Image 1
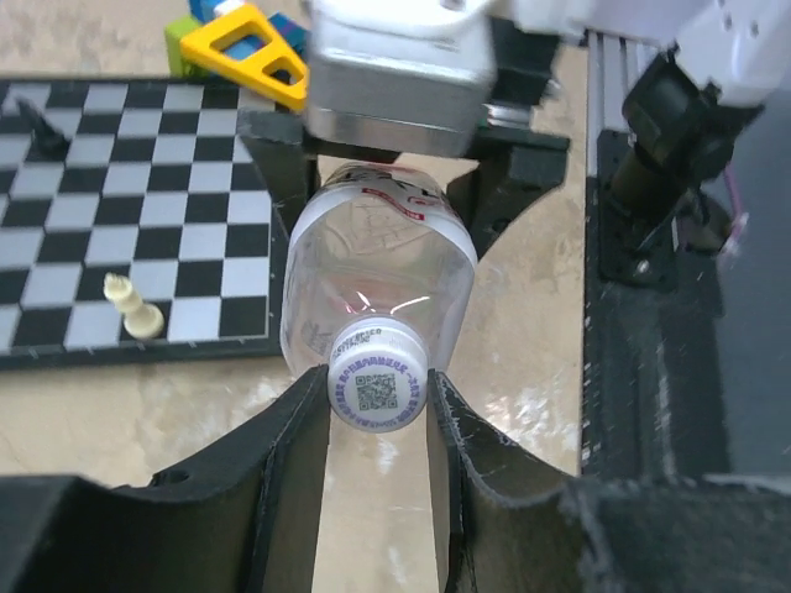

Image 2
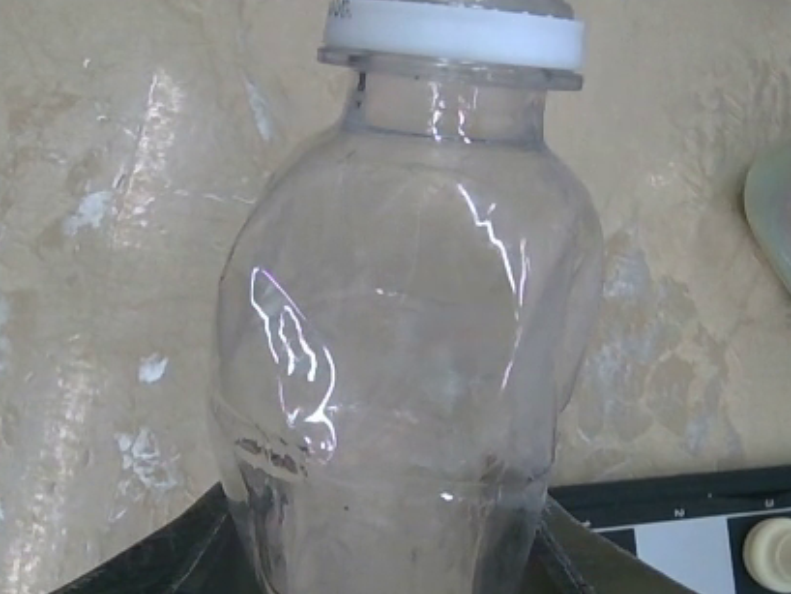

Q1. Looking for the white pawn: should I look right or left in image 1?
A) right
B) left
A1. B

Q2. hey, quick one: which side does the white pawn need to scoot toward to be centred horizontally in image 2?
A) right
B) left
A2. B

